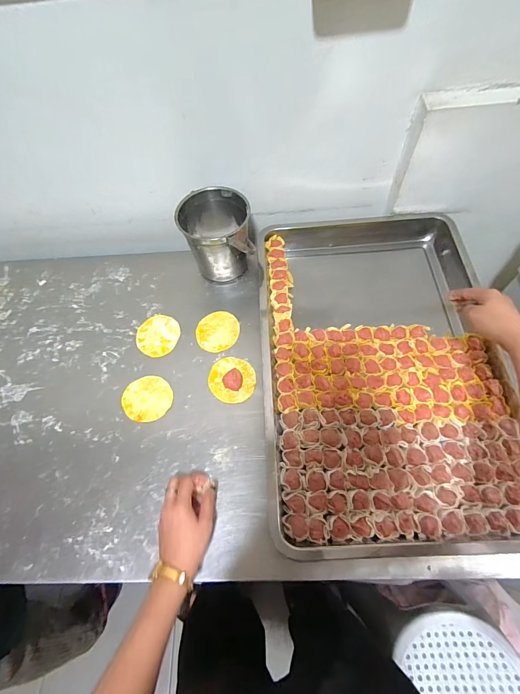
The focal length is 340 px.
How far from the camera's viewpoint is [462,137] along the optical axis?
1.909ft

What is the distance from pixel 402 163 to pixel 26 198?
1.008 m

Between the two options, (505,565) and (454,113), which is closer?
(505,565)

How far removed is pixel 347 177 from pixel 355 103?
125 mm

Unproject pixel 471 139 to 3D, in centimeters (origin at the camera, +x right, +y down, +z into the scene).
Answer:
(36.2, -35.5, 58.3)

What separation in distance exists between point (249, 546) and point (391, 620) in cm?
45.9

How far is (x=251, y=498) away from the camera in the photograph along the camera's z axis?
512mm

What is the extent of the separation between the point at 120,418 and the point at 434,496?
19.60 inches

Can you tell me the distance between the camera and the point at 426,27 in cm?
46.0

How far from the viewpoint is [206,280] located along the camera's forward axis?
2.336ft

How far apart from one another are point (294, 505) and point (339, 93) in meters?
0.635

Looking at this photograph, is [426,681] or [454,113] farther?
[426,681]

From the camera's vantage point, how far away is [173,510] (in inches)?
17.99

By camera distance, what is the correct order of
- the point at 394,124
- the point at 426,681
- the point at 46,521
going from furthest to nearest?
the point at 426,681 > the point at 394,124 > the point at 46,521

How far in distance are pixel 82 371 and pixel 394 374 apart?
54.9cm

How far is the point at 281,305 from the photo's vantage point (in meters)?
0.631

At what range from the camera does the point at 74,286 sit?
0.717m

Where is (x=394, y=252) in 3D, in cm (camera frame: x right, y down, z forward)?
(29.1, -20.6, 73.9)

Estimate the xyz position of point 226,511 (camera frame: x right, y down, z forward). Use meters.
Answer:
(-0.049, 0.243, 0.504)

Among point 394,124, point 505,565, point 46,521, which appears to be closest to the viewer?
point 505,565

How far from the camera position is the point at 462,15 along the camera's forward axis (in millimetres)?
444

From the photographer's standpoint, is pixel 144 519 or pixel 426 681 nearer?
pixel 144 519

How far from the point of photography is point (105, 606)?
1.049 meters
